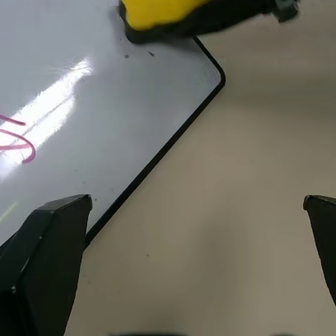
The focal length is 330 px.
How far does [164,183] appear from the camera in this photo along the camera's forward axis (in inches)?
8.64

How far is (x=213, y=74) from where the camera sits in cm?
26.8

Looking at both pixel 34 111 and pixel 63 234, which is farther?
pixel 34 111

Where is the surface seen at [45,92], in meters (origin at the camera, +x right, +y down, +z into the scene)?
(-0.071, -0.044, 0.190)

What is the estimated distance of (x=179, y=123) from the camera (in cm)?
23.5

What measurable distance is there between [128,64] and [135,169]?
2.97 inches

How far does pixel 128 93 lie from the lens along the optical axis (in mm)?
220

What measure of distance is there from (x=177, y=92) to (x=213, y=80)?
42mm

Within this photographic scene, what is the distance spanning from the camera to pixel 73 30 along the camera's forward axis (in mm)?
213

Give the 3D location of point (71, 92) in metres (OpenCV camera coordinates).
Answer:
(-0.058, -0.046, 0.198)

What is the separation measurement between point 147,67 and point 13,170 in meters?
0.12

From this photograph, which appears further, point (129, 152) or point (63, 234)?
point (129, 152)

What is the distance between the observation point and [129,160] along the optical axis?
20.5 cm

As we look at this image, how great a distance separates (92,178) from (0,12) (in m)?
0.11

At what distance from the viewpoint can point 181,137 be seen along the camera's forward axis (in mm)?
245

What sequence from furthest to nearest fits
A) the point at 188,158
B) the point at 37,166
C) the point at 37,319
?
the point at 188,158
the point at 37,166
the point at 37,319

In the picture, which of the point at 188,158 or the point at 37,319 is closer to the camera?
the point at 37,319

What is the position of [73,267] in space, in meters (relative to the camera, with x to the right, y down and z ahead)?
(-0.025, 0.026, 0.085)

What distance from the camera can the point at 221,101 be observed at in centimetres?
27.1

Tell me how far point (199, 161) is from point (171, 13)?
0.343ft

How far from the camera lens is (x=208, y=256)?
18.7 centimetres

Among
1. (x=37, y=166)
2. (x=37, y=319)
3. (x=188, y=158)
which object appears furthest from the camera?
(x=188, y=158)
